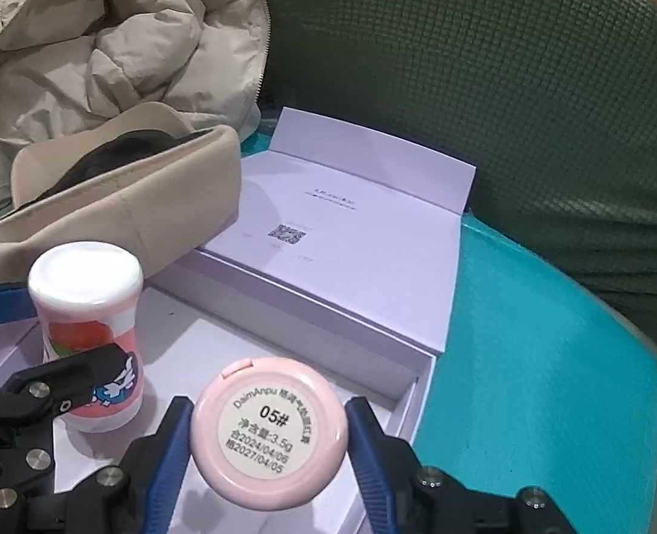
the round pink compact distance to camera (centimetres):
9.7
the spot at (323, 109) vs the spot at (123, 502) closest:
spot at (123, 502)
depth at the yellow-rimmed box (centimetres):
Not in frame.
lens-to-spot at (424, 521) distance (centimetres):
6.2
